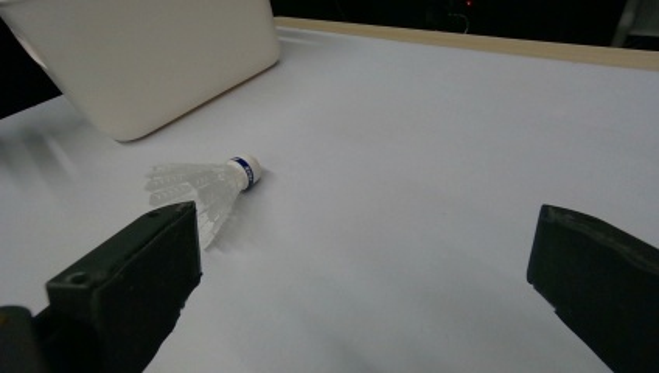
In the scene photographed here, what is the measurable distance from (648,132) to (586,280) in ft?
0.772

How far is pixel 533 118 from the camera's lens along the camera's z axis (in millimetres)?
265

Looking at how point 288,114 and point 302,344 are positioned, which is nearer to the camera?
point 302,344

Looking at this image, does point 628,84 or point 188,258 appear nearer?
point 188,258

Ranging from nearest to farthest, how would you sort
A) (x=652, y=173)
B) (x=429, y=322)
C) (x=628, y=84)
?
(x=429, y=322) < (x=652, y=173) < (x=628, y=84)

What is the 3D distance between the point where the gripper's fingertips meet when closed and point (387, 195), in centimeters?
12.5

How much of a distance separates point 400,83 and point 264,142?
15.7 cm

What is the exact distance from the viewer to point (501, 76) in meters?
0.327

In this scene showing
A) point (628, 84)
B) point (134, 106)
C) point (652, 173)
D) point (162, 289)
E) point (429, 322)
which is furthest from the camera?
point (134, 106)

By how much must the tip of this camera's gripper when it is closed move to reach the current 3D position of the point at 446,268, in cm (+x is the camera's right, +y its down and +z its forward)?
(5.5, 3.8, 7.0)

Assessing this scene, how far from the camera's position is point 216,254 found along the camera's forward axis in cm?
22.6

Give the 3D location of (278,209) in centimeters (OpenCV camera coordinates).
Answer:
(-3.6, 1.7, 24.7)

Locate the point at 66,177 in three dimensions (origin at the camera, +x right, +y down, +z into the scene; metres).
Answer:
(-0.269, -0.009, 0.343)

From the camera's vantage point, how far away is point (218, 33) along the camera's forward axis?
14.86 inches

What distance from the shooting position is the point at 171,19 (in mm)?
337

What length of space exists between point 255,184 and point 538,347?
211 millimetres

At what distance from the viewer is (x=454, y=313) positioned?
16.4 cm

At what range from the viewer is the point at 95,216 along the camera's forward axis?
285 mm

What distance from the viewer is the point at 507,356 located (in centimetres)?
14.5

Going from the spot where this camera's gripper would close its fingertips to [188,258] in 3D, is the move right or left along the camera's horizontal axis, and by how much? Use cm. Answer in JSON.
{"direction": "left", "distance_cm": 4.4}

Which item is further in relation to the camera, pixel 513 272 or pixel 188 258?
pixel 513 272

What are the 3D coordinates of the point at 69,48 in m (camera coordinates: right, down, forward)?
(-0.226, -0.120, 0.292)

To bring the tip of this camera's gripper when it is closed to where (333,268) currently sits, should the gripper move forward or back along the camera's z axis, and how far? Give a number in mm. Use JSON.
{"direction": "forward", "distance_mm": 86}

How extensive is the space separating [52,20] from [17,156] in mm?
211

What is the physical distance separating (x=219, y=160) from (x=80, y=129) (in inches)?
9.70

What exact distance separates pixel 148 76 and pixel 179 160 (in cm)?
9.9

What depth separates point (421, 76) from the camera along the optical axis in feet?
1.177
